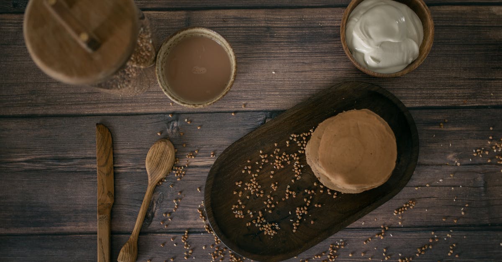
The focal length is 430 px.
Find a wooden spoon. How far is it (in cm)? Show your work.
Location: (155, 175)
Edge pixels: (125, 261), (166, 139)
Apparent span = √((166 − 125)² + (261 − 139)²) = 129 px
Physical span ≈ 15.9 cm
Depth = focal length × physical span ÷ apparent span = 430 × 15.9 ÷ 129 = 53.0 cm
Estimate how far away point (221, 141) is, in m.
0.543
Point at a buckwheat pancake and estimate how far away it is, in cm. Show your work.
Location: (352, 151)
Edge pixels: (307, 159), (395, 143)
Apparent span = √((395 − 307)² + (159 − 143)²) = 89 px
Physical span ≈ 10.1 cm
Depth = focal length × physical span ÷ apparent span = 430 × 10.1 ÷ 89 = 48.8 cm
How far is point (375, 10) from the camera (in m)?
0.488
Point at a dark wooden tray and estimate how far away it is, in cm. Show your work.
Location: (284, 176)
Edge pixels: (215, 232), (406, 109)
Apparent span = √((406 − 215)² + (232 − 109)²) = 227 px
Physical span ≈ 27.7 cm
Depth = focal length × physical span ÷ apparent span = 430 × 27.7 ÷ 227 = 52.5 cm
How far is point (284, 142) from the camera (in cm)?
53.3
